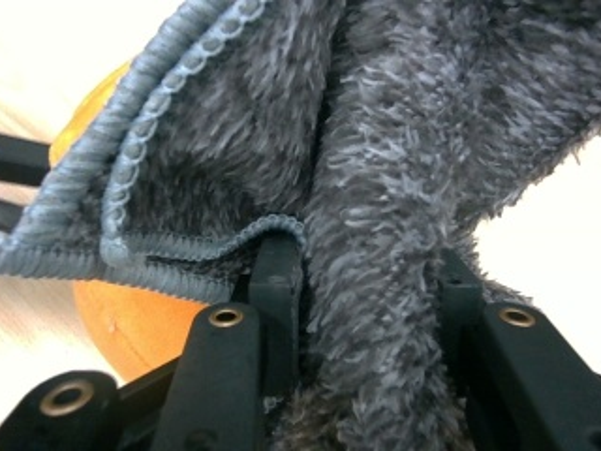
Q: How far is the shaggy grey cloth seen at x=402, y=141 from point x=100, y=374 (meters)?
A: 0.064
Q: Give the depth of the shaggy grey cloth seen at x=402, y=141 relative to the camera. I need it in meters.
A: 0.077
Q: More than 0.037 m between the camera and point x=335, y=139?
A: Yes
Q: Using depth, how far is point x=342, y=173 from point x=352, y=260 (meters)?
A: 0.017
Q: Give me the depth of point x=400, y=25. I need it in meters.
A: 0.077
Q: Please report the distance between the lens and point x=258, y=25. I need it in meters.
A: 0.069
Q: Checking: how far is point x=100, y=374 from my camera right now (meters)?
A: 0.061
